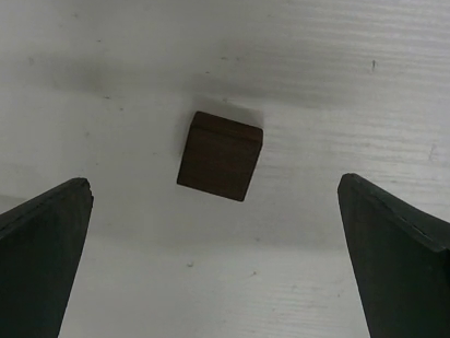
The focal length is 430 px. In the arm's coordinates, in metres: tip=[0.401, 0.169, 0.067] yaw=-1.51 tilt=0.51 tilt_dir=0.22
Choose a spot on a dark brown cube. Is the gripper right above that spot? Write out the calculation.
Dark brown cube: pixel (221, 152)
Spot straight below the gripper: (222, 153)
Offset right in the image ≈ 0.000 m
Offset up in the image ≈ 0.001 m
Image right, in the arm's axes = (cos(yaw), sin(yaw)) = (cos(-1.51), sin(-1.51)) = (0.061, -0.998)
Image up, in the arm's axes = (-sin(yaw), cos(yaw)) = (0.998, 0.061)
Move = offset right × image right + offset up × image up = 0.000 × (0.061, -0.998) + 0.001 × (0.998, 0.061) = (0.001, 0.000) m
New position = tip + move = (0.401, 0.169) + (0.001, 0.000) = (0.402, 0.169) m
Length of the move = √(0.001² + 0.000²) = 0.001 m
Lined up (within 0.02 m)? 0.001 < 0.02, so yes
